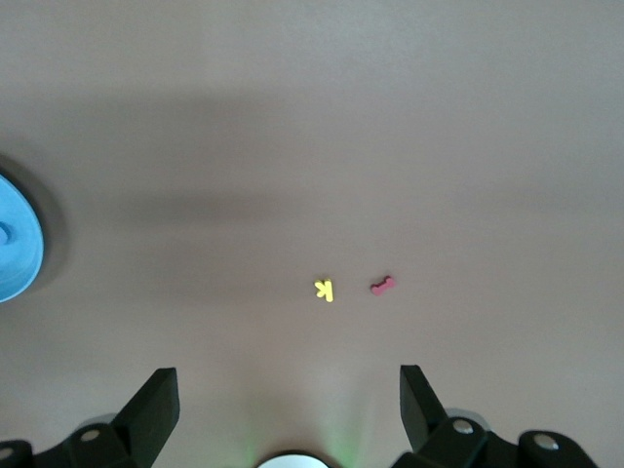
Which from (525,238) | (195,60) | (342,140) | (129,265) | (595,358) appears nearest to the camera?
(195,60)

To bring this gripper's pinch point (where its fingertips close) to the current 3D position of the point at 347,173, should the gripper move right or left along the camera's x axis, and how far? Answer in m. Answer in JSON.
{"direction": "right", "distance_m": 0.052}

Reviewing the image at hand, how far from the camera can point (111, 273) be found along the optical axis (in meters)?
0.492

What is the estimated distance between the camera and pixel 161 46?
15.32 inches

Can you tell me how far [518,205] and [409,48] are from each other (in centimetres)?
25.1

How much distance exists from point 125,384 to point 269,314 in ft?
0.836

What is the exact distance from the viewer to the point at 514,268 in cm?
54.0

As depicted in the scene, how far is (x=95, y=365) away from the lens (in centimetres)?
55.2

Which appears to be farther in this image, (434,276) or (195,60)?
(434,276)

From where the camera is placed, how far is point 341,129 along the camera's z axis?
0.439 meters

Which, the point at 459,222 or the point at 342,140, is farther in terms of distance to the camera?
the point at 459,222

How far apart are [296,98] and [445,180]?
0.210 metres

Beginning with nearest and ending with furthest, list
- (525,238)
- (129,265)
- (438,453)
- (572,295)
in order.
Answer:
(438,453)
(129,265)
(525,238)
(572,295)

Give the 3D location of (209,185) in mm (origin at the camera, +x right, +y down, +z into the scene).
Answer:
(-126, -60, 454)

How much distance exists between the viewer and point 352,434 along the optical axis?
0.657 meters

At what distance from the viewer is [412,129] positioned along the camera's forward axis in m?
0.445

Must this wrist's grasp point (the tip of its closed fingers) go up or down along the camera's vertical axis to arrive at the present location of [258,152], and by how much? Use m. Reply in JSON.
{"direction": "up", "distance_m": 0.157}

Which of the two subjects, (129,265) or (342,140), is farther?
(129,265)

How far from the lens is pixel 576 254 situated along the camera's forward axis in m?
0.539

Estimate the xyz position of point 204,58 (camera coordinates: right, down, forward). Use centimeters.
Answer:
(-11.7, -18.7, 39.8)

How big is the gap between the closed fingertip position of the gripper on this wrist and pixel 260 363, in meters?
0.437

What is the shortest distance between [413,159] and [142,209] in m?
0.337

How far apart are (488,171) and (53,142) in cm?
51.7

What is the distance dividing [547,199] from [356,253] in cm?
26.4

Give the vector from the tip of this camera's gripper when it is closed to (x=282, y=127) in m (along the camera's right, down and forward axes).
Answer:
(-0.026, -0.184, 0.269)

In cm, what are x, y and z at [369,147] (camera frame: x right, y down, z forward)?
(6.5, -10.5, 45.1)

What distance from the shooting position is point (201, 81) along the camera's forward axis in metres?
0.406
